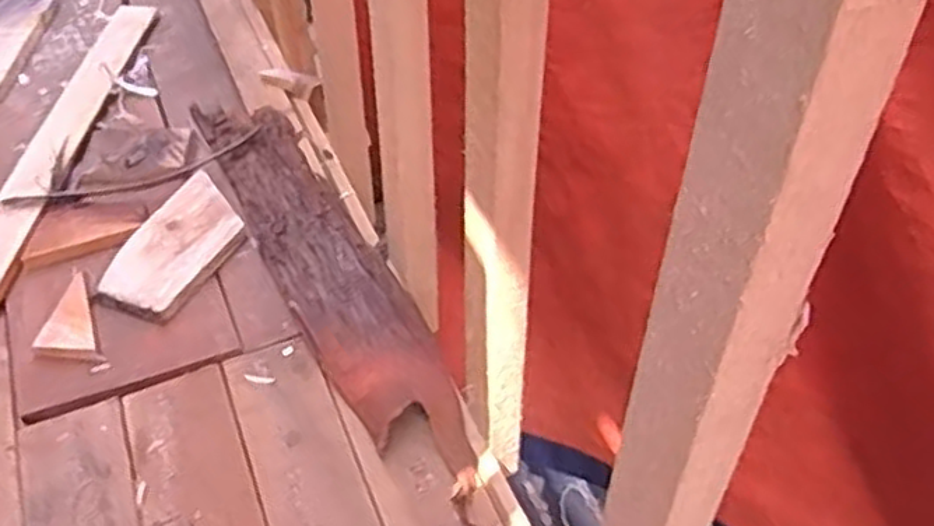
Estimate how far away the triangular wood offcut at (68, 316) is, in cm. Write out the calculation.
Edge pixels: (77, 270), (77, 359)
Physical span ≈ 8.3 cm
Span in the image = 359 − 270 = 89 px
Focal length ≈ 880 px
Depth = focal length × physical span ÷ span in the image = 880 × 8.3 ÷ 89 = 82.1 cm
